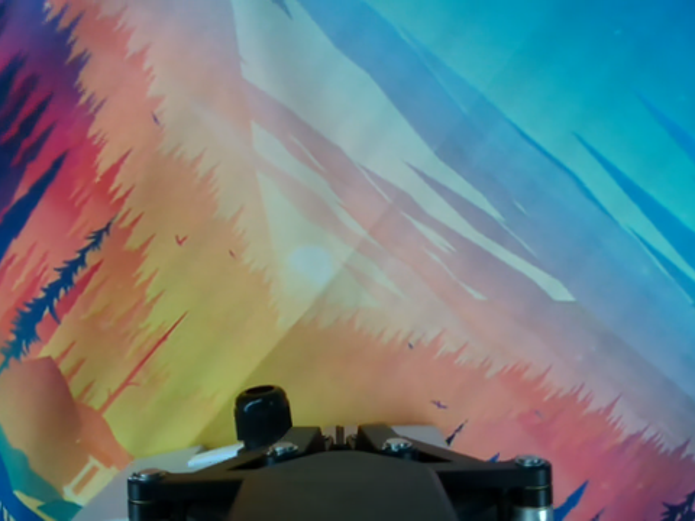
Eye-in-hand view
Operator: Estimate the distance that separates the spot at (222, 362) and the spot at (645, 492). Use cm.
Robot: roughly 23 centimeters
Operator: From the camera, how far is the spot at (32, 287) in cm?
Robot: roughly 34 centimeters
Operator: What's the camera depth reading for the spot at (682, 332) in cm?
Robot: roughly 34 centimeters
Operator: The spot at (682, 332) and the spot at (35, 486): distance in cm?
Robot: roughly 35 centimeters
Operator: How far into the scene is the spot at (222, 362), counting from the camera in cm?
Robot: roughly 34 centimeters
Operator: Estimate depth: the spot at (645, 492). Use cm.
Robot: roughly 34 centimeters
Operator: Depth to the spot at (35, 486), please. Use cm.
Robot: roughly 35 centimeters
